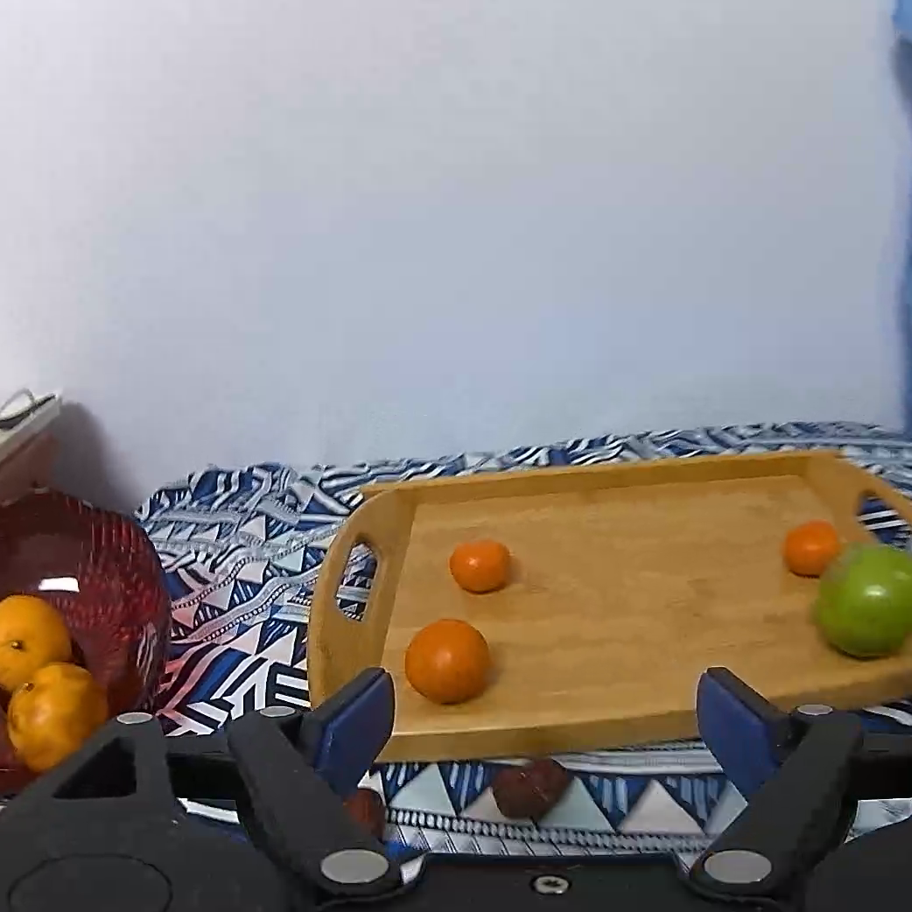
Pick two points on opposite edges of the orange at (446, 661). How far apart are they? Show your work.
True size ≈ 4.0 cm
Endpoints: (404, 661), (490, 661)
Size in pixels = 490 - 404 = 86 px
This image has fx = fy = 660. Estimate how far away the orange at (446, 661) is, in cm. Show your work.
Depth = focal length × true size / size in pixels = 660 × 4.0 / 86 = 30.7 cm
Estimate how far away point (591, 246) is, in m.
0.582
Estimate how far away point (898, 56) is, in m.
0.504
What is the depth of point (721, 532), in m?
0.425
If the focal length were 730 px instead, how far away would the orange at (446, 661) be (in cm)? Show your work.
Depth = focal length × true size / size in pixels = 730 × 4.0 / 86 = 34.0 cm
